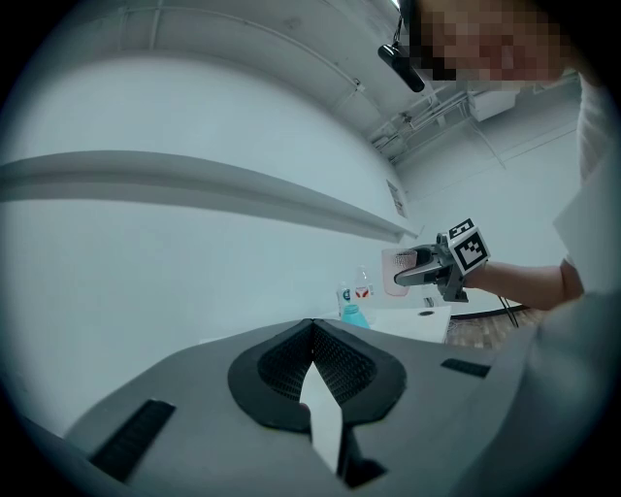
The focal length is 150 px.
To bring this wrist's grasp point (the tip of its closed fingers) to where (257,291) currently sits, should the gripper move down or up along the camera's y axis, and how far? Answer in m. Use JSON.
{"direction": "down", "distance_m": 0.149}

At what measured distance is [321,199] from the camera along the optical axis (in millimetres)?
942

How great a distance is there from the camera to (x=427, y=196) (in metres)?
2.046

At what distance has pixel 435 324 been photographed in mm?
342

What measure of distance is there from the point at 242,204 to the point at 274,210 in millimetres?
185

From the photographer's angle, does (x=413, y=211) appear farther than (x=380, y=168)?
Yes

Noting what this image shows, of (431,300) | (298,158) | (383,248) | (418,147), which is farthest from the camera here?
(418,147)

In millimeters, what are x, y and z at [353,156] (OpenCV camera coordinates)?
(442, -981, 1373)

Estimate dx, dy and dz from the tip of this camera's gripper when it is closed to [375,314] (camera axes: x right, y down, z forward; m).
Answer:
(0.289, 0.253, 0.506)

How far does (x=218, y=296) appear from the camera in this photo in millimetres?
553

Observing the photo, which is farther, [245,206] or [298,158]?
[298,158]

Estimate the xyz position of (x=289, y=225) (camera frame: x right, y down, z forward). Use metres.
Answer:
(-0.133, -0.141, 0.863)

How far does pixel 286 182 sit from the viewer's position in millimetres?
751

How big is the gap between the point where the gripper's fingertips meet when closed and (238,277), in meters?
0.624

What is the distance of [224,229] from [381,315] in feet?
2.717

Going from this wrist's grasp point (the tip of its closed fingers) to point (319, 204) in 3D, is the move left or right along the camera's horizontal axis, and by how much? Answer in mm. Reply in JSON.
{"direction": "right", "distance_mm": 46}

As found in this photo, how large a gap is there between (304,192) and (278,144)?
34.9 cm

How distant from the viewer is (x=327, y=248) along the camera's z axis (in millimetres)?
1001

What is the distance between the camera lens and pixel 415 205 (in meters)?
2.208

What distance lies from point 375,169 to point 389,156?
45.71 inches

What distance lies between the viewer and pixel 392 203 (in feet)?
5.510

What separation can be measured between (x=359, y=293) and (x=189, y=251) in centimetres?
72.3

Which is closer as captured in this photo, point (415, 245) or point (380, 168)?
point (380, 168)

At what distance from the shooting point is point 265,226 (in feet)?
2.520

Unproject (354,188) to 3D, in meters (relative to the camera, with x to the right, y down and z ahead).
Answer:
(0.359, -0.509, 1.157)

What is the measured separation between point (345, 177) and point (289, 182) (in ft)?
1.972

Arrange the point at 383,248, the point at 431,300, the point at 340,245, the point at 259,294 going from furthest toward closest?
the point at 431,300, the point at 383,248, the point at 340,245, the point at 259,294
